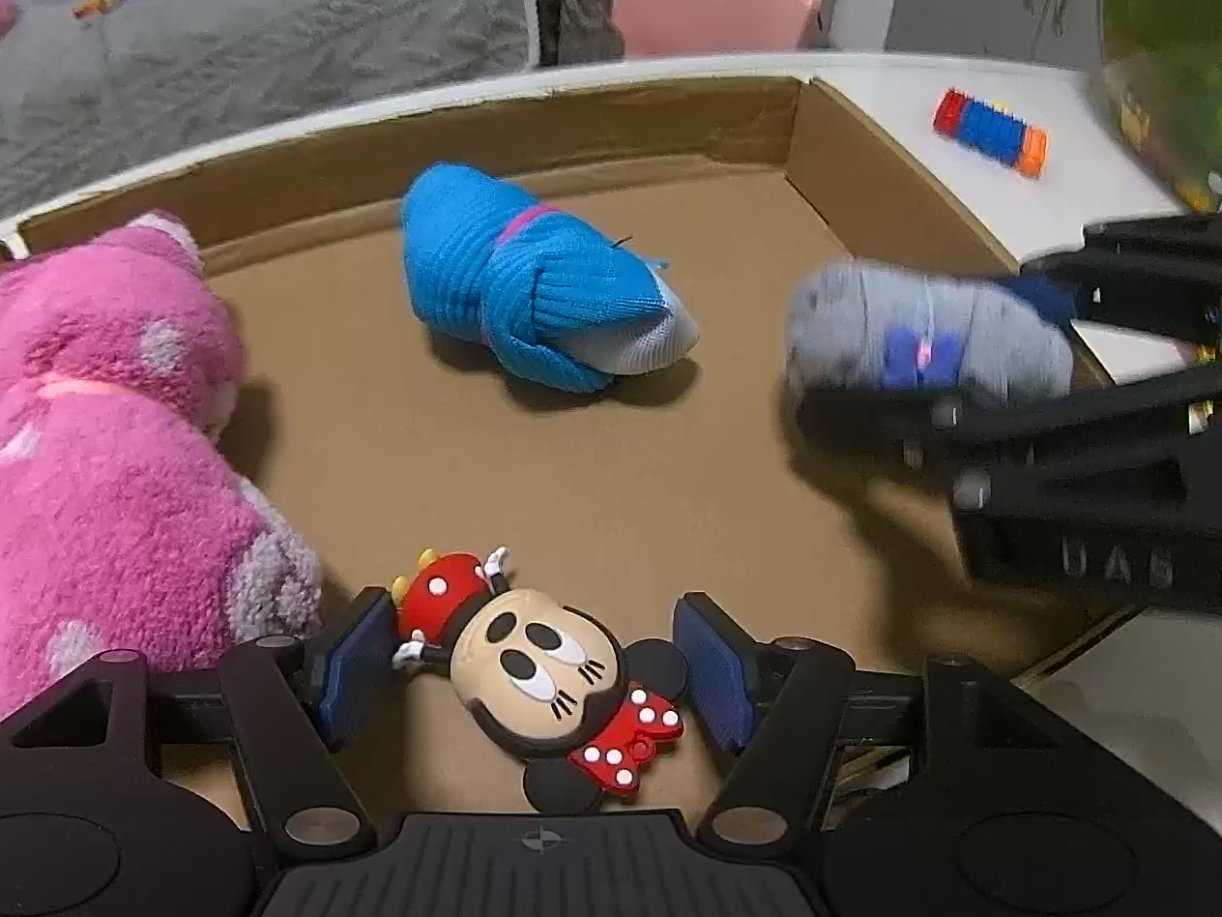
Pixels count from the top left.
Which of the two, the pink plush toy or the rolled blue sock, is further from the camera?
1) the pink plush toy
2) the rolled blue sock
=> 2)
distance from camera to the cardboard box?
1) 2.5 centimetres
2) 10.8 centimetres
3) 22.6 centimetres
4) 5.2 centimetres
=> 3)
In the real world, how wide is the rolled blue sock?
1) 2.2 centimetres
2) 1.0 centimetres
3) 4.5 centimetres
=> 3)
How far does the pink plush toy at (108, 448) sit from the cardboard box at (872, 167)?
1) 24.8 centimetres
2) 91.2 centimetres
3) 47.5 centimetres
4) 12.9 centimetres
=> 1)
